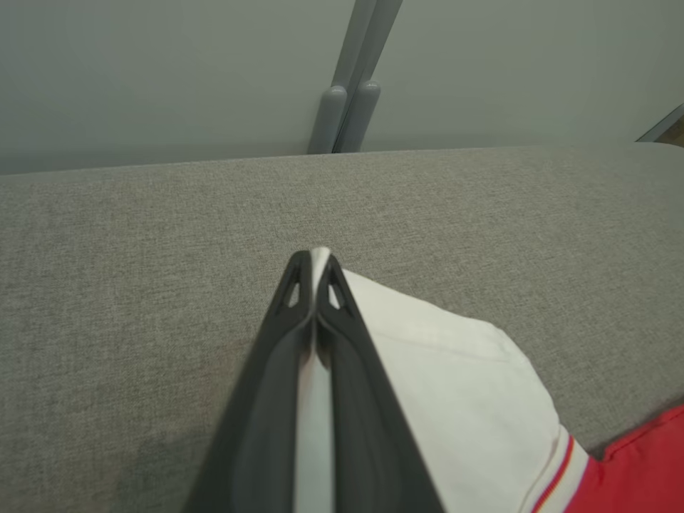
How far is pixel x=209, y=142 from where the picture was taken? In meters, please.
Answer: about 0.418 m
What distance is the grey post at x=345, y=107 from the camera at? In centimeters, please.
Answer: about 45.9 cm
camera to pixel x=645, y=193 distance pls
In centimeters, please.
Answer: about 30.0 cm
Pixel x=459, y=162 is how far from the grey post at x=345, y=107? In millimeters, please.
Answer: about 254 mm
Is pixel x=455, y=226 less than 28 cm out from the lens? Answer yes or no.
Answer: yes
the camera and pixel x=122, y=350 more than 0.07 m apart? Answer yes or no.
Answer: yes
